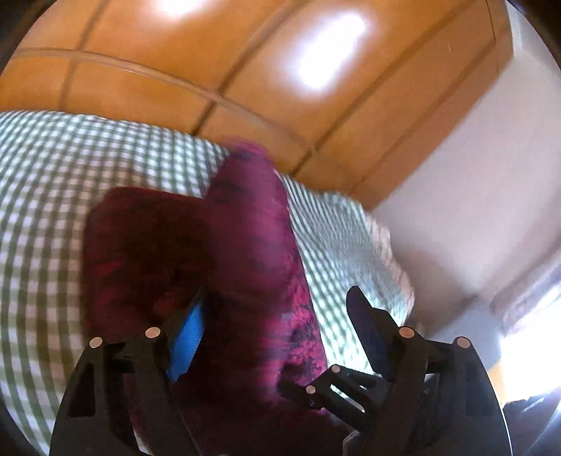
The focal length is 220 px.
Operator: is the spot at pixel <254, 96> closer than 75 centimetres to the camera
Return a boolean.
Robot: True
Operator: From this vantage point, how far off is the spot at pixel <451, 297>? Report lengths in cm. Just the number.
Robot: 89.9
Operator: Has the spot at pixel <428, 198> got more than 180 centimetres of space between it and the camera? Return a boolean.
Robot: False
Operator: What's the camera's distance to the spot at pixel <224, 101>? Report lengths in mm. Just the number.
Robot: 448
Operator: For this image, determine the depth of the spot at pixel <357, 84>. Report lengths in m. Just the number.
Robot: 0.524
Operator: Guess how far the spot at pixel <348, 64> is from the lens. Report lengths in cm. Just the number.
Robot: 45.7
